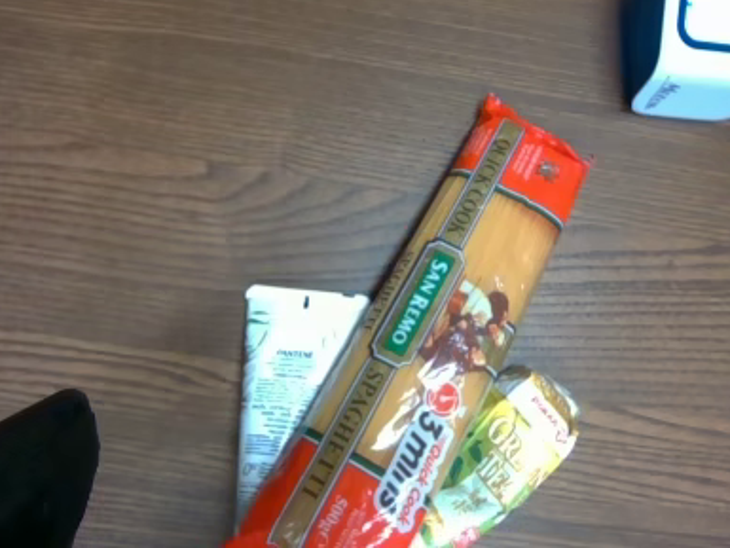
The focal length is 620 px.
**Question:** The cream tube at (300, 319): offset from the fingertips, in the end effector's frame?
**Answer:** left: 6.7 cm; down: 15.1 cm; forward: 23.3 cm

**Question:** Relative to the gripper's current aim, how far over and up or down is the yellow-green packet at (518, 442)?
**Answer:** right: 6.0 cm; down: 19.4 cm

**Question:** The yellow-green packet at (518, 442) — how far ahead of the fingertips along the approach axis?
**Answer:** about 17.8 cm

